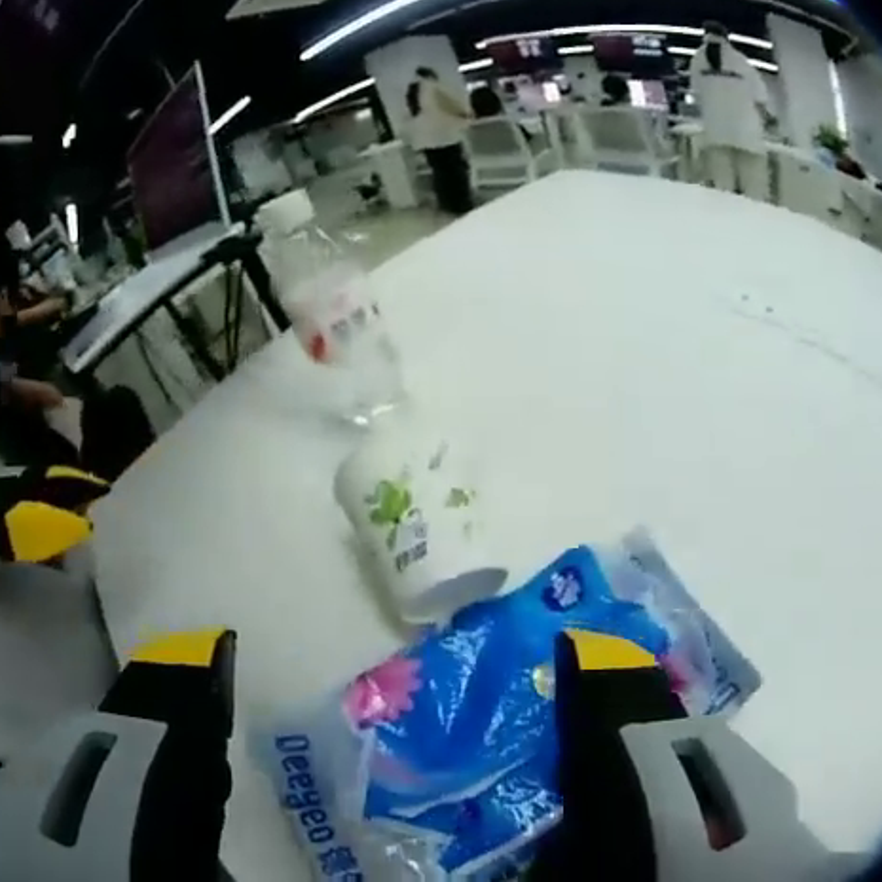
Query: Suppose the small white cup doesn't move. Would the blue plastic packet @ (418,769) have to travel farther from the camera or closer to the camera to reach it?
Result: farther
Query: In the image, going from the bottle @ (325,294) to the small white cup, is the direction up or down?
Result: down
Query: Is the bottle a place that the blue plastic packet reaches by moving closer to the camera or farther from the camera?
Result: farther
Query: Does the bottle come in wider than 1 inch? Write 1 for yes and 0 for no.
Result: 1
